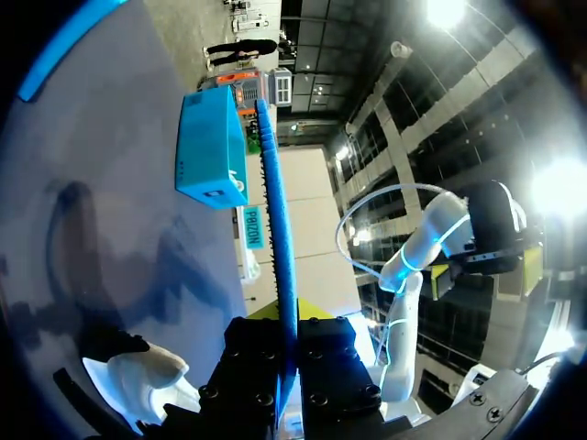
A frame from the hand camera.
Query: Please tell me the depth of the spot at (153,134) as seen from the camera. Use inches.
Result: 11.3
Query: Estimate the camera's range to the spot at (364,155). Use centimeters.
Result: 629.1
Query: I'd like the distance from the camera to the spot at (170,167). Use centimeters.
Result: 37.0
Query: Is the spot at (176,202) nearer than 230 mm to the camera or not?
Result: nope
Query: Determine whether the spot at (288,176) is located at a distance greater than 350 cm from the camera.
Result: nope
